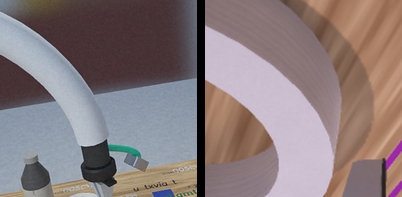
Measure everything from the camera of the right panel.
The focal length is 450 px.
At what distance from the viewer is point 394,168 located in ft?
0.576

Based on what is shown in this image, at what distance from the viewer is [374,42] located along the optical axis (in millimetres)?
133

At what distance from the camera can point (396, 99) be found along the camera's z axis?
5.86 inches

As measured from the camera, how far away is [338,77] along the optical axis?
5.73 inches

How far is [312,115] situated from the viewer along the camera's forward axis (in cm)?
12.4
